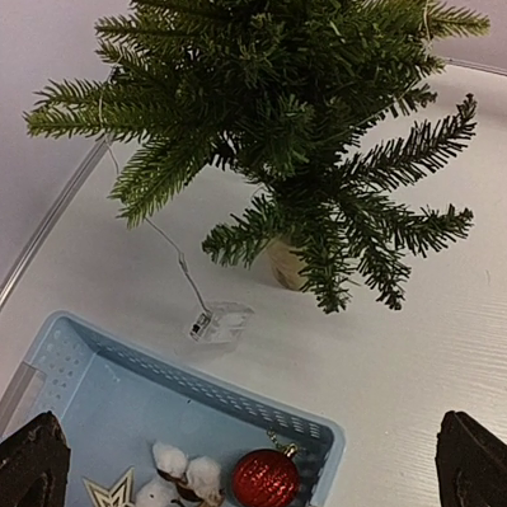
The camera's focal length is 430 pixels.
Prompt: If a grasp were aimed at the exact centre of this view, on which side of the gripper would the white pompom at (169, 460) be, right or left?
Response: left

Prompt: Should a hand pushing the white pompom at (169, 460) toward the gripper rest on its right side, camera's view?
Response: no

